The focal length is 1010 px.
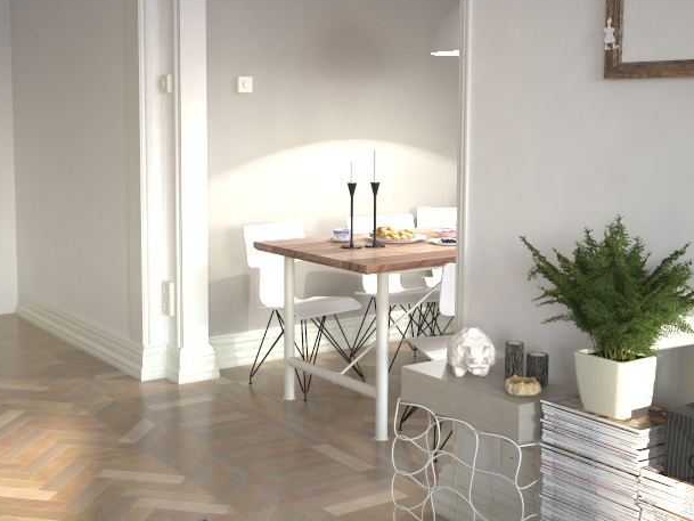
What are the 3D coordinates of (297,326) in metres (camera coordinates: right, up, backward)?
(-0.27, -0.36, -5.61)

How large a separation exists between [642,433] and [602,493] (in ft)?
0.67

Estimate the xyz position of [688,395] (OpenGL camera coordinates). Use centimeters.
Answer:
(88, -35, -272)

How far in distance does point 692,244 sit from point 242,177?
9.91 ft

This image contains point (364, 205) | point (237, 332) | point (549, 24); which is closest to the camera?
point (549, 24)

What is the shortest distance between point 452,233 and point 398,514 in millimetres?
1671

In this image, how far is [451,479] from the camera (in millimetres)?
3448

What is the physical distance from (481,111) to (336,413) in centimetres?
186

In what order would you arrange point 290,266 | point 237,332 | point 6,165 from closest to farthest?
point 290,266 → point 237,332 → point 6,165

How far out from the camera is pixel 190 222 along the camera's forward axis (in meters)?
4.97

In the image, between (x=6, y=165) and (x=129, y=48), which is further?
(x=6, y=165)

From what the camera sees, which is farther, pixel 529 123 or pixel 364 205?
pixel 364 205

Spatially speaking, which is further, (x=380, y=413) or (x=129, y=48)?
(x=129, y=48)

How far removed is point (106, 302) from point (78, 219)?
0.57 metres

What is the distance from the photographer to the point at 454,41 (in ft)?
15.1

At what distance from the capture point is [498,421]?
2.84m

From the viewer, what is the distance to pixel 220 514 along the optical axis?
3.44 metres

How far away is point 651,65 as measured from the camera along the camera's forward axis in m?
2.68

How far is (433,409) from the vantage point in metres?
3.05

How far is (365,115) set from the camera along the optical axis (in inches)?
226

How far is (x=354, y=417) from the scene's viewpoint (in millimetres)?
4529

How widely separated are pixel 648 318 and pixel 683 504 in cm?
46

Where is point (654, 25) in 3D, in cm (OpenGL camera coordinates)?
(80, 62, -269)
